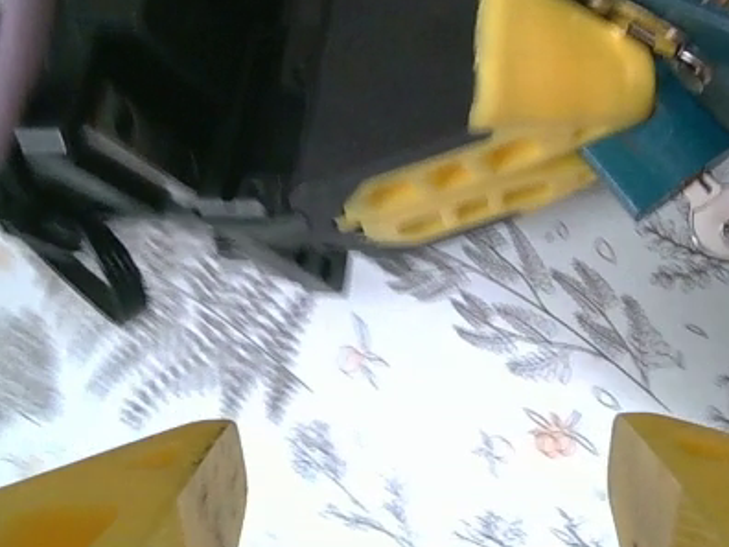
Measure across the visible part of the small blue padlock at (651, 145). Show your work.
Real size ≈ 2.4 cm
Opposite edges: (610, 184), (699, 102)
Size in the image = √((699 - 610)² + (184 - 102)²) = 121 px
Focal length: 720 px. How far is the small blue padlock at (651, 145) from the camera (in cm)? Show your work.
Depth = focal length · real size / size in the image = 720 · 2.4 / 121 = 14.3 cm
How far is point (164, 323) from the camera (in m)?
0.254
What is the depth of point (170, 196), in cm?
14.3
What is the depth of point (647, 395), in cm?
17.2
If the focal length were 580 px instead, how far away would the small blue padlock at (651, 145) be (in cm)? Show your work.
Depth = focal length · real size / size in the image = 580 · 2.4 / 121 = 11.5 cm
